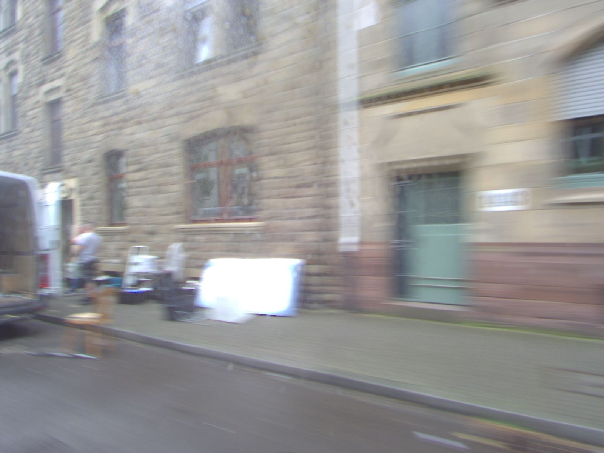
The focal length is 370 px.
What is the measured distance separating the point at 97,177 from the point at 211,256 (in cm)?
469

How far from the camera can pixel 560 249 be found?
204 inches

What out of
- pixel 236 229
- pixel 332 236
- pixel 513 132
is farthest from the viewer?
pixel 236 229

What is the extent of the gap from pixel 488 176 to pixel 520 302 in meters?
1.80

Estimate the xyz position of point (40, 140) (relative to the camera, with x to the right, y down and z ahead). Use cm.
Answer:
(-844, -267, 1164)

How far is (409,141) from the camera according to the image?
6.23m

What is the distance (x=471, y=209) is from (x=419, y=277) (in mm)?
1333

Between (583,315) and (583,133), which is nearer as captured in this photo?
(583,315)

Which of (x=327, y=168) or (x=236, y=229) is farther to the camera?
(x=236, y=229)

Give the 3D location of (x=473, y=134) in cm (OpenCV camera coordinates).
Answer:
(260, -134, 576)

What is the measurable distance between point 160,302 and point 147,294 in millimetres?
534

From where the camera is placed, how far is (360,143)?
6.59 m

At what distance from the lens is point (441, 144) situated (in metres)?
5.98

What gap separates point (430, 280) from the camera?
6.24m

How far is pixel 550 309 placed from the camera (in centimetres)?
518

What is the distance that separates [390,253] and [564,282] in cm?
242

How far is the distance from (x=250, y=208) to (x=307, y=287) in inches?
225

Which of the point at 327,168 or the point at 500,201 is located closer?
the point at 500,201

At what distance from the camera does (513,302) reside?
5.39m

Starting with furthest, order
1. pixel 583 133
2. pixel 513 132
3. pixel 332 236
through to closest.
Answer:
pixel 583 133 → pixel 332 236 → pixel 513 132

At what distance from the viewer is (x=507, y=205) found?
5.47 m

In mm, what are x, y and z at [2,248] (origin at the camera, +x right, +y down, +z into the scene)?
(-5799, 413, 6918)

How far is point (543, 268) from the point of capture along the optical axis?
5.24 metres
